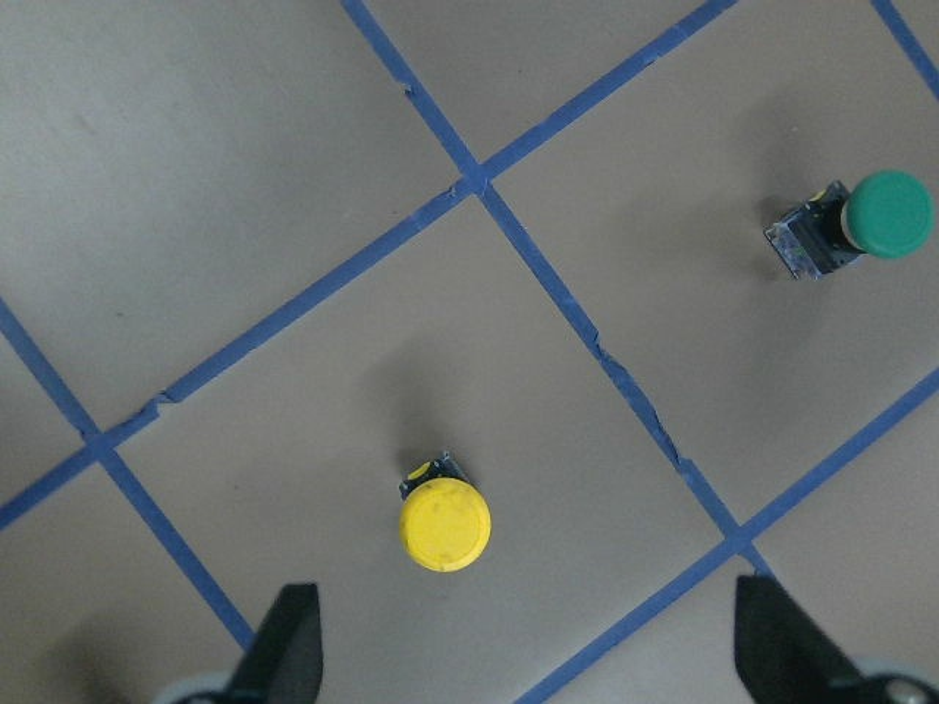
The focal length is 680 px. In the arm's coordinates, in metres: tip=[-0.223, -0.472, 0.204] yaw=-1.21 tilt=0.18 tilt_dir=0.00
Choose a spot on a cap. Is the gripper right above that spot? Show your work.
Cap: at (445, 514)
Where the gripper would land: (483, 508)
Error right in the picture ≈ -0.016 m
Error up in the picture ≈ -0.002 m
Picture right, in the arm's axes = (cos(yaw), sin(yaw)) = (cos(-1.21), sin(-1.21)) = (0.353, -0.936)
Picture up, in the arm's axes = (-sin(yaw), cos(yaw)) = (0.936, 0.353)
Move = error right × picture right + error up × picture up = -0.016 × (0.353, -0.936) + (-0.002) × (0.936, 0.353) = (-0.008, 0.014) m
Goal = tip + move = (-0.223, -0.472) + (-0.008, 0.014) = (-0.231, -0.458) m
Distance to move = √((-0.008)² + 0.014²) = 0.016 m
Lined up (within 0.02 m)? 0.016 < 0.02, so yes
